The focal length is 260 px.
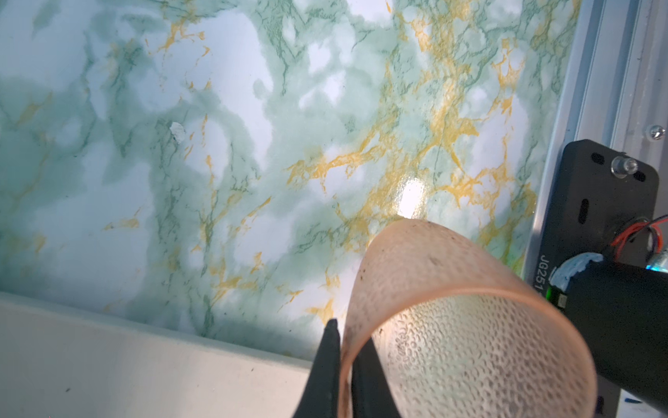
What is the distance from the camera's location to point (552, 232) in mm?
164

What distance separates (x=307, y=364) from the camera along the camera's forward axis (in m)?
0.154

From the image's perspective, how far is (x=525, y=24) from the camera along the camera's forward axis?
162 millimetres

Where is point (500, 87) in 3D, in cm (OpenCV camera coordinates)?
(11.1, -7.5, 16.2)

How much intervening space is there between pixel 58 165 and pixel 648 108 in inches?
14.80

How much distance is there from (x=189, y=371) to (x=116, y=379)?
0.034m

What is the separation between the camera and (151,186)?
5.63 inches

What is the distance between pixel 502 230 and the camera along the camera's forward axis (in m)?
0.166

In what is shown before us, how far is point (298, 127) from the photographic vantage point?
15.0 cm

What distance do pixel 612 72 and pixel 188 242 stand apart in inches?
11.83

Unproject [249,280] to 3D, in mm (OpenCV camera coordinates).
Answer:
(-46, 36, 151)

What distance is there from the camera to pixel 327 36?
0.487 ft

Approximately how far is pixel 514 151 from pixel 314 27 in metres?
0.148

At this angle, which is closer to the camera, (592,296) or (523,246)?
(592,296)

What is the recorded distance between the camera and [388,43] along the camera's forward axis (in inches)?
6.01

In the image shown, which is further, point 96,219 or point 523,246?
point 523,246
